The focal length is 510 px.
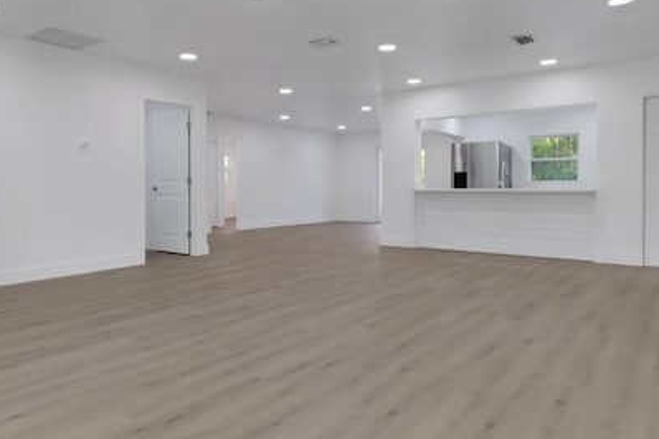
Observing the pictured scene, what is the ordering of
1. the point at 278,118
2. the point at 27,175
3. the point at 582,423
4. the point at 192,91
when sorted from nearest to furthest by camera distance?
the point at 582,423, the point at 27,175, the point at 192,91, the point at 278,118

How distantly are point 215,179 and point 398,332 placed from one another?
920 cm

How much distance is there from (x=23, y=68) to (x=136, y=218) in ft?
7.17

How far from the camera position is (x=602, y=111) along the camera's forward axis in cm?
667

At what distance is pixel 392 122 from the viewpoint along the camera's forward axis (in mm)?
8393

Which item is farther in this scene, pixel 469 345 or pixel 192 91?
pixel 192 91

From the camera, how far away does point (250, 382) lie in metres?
2.67

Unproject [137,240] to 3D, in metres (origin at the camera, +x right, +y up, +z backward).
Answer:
(-2.51, -0.26, -6.62)

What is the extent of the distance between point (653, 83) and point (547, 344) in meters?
4.60

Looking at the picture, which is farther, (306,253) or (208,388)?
(306,253)

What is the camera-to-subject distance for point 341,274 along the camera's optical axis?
586cm

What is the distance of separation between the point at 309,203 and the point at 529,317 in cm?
994

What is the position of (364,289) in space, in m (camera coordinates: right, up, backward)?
(0.33, -0.67, -5.01)

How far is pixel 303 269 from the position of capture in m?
6.23

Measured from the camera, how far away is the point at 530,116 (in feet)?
33.3

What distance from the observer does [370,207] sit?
13892 mm

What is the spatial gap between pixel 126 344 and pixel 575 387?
8.56ft

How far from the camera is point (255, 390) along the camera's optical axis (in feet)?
8.40

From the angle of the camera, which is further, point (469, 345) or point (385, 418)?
point (469, 345)

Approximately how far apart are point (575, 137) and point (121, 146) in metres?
8.00

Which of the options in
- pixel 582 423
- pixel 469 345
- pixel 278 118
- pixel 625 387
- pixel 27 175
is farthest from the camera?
pixel 278 118

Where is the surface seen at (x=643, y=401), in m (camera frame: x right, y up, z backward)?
(1.45, -0.84, -2.49)

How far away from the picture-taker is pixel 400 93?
27.2 feet
